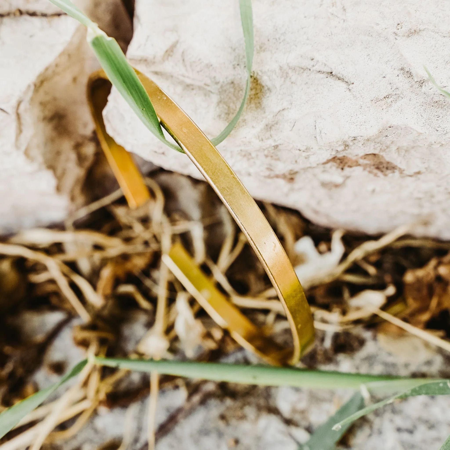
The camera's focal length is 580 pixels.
1. Say the depth of the blade of grass seen at x=262, y=376. Round it. Write numbers in words.
four inches
2. Give me the depth of the twig seen at x=363, y=254. Round it. Write numbers in words.
five inches
3. I'm curious how long the brass bracelet seen at x=222, y=189 is. Round it. Write numbers in words.
two inches
4. Based on this photo, what's the distance between the twig seen at x=363, y=254 and the brass bracelet seen at x=222, y=189? Round it. Write numbers in words.
two inches
